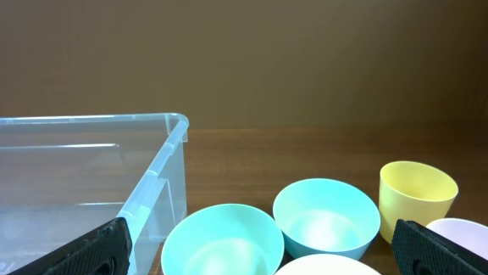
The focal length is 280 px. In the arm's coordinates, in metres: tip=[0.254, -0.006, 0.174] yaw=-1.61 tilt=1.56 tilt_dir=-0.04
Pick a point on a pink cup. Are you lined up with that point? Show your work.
Pink cup: pixel (475, 237)
Going straight down, the gripper lands: below the image
Offset right in the image ≈ 0.181 m
Offset up in the image ≈ 0.107 m
Image right, in the arm's axes = (cos(yaw), sin(yaw)) = (cos(-1.61), sin(-1.61)) = (-0.039, -0.999)
Image up, in the arm's axes = (-sin(yaw), cos(yaw)) = (0.999, -0.039)
Move = offset right × image right + offset up × image up = 0.181 × (-0.039, -0.999) + 0.107 × (0.999, -0.039) = (0.100, -0.185) m
Goal = tip + move = (0.254, -0.006) + (0.100, -0.185) = (0.354, -0.191) m
Distance to move = √(0.100² + (-0.185)²) = 0.210 m
Lined up (within 0.02 m)? 0.210 ≥ 0.02, so no
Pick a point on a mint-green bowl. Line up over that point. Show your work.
Mint-green bowl: pixel (223, 250)
Going straight down, the gripper lands: below the image
Offset right in the image ≈ -0.055 m
Offset up in the image ≈ 0.157 m
Image right, in the arm's axes = (cos(yaw), sin(yaw)) = (cos(-1.61), sin(-1.61)) = (-0.039, -0.999)
Image up, in the arm's axes = (-sin(yaw), cos(yaw)) = (0.999, -0.039)
Move = offset right × image right + offset up × image up = -0.055 × (-0.039, -0.999) + 0.157 × (0.999, -0.039) = (0.159, 0.049) m
Goal = tip + move = (0.254, -0.006) + (0.159, 0.049) = (0.413, 0.043) m
Distance to move = √(0.159² + 0.049²) = 0.166 m
Lined up before moving (within 0.02 m)? 0.166 ≥ 0.02, so no
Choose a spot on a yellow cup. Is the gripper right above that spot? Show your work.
Yellow cup: pixel (418, 188)
Going straight down, the gripper lands: below the image
Offset right in the image ≈ 0.183 m
Offset up in the image ≈ 0.205 m
Image right, in the arm's axes = (cos(yaw), sin(yaw)) = (cos(-1.61), sin(-1.61)) = (-0.039, -0.999)
Image up, in the arm's axes = (-sin(yaw), cos(yaw)) = (0.999, -0.039)
Move = offset right × image right + offset up × image up = 0.183 × (-0.039, -0.999) + 0.205 × (0.999, -0.039) = (0.198, -0.191) m
Goal = tip + move = (0.254, -0.006) + (0.198, -0.191) = (0.452, -0.197) m
Distance to move = √(0.198² + (-0.191)²) = 0.275 m
Lined up (within 0.02 m)? 0.275 ≥ 0.02, so no
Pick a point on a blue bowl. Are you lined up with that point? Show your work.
Blue bowl: pixel (326, 216)
Going straight down, the gripper lands: below the image
Offset right in the image ≈ 0.075 m
Offset up in the image ≈ 0.213 m
Image right, in the arm's axes = (cos(yaw), sin(yaw)) = (cos(-1.61), sin(-1.61)) = (-0.039, -0.999)
Image up, in the arm's axes = (-sin(yaw), cos(yaw)) = (0.999, -0.039)
Move = offset right × image right + offset up × image up = 0.075 × (-0.039, -0.999) + 0.213 × (0.999, -0.039) = (0.210, -0.083) m
Goal = tip + move = (0.254, -0.006) + (0.210, -0.083) = (0.464, -0.089) m
Distance to move = √(0.210² + (-0.083)²) = 0.226 m
Lined up (within 0.02 m)? 0.226 ≥ 0.02, so no
